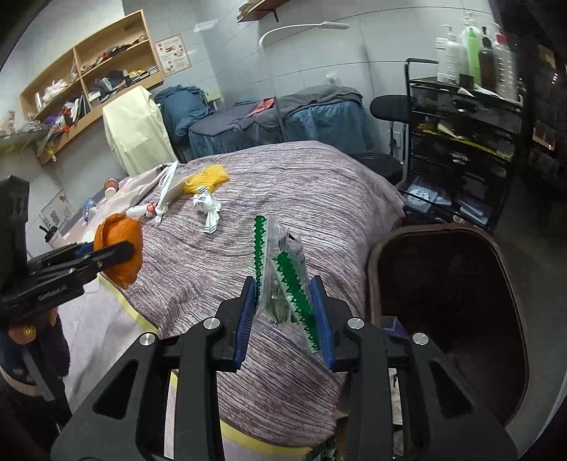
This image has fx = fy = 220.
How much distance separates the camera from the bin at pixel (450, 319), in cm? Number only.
30.6
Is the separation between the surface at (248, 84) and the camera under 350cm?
yes
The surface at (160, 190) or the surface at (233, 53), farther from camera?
surface at (233, 53)
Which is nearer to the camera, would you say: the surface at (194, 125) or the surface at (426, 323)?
surface at (426, 323)
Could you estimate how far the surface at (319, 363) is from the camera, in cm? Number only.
16.2
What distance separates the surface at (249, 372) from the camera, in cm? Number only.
13.7
